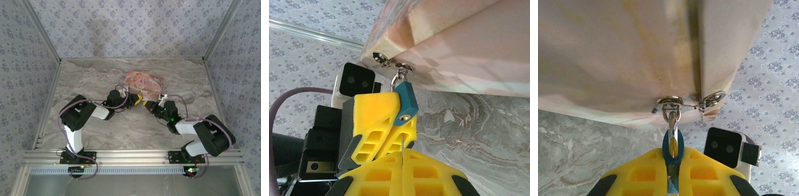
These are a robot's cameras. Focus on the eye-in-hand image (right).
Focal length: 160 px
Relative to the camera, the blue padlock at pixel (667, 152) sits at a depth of 3 in.
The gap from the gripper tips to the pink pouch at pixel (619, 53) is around 3 in.
